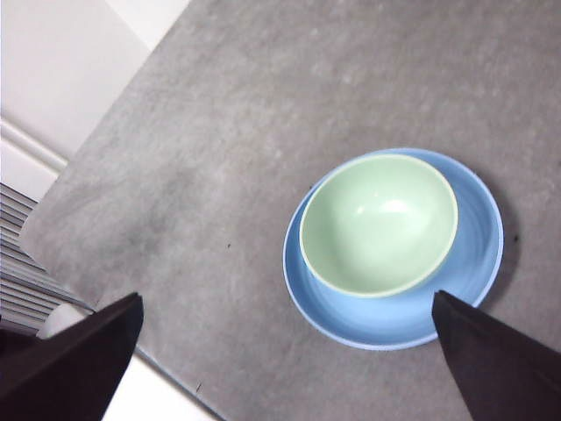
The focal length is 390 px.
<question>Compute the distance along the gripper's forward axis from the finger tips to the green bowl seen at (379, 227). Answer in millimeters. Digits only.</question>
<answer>259</answer>
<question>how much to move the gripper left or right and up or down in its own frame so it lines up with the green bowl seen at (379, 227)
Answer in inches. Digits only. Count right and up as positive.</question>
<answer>[+3.6, -3.5]</answer>
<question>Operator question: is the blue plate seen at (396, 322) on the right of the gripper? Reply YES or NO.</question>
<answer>YES</answer>
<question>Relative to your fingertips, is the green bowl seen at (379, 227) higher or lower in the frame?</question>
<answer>higher</answer>
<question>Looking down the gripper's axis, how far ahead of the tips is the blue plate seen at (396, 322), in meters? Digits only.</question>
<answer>0.177</answer>
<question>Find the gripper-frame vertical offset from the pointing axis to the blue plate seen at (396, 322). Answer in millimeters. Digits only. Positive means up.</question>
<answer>-141</answer>
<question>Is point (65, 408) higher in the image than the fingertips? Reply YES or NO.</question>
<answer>NO</answer>
